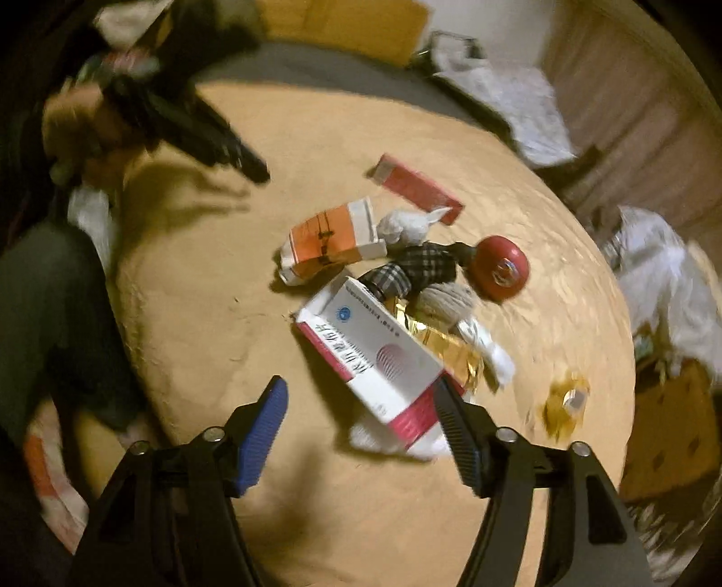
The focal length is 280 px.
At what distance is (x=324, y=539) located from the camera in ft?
0.45

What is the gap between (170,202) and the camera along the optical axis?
21.2cm

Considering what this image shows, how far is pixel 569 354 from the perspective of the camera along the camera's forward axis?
359mm

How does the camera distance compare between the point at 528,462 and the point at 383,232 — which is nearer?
the point at 528,462

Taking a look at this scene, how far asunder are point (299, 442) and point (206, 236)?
0.617 ft

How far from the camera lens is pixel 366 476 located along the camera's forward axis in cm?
17.2

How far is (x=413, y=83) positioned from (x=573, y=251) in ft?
3.50

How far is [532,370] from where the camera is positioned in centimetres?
29.5

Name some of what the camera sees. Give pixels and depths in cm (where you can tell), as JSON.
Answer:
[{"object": "small yellow wrapper", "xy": [566, 401]}, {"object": "white-and-pink medicine box", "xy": [374, 361], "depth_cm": 18.1}, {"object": "dark plaid cloth", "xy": [419, 264], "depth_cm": 24.4}]

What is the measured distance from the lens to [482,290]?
12.85 inches

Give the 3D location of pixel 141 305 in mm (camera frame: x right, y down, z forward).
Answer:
(-168, -2, 162)

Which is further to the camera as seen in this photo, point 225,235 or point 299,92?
point 299,92

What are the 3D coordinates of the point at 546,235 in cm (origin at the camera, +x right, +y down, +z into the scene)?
(48.3, -18.8, 58.9)

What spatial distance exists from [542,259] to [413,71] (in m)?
1.62

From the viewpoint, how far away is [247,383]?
174mm

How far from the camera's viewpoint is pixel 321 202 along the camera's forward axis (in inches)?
11.42

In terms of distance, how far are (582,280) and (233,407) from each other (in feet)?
2.62

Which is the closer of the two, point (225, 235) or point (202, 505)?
point (202, 505)
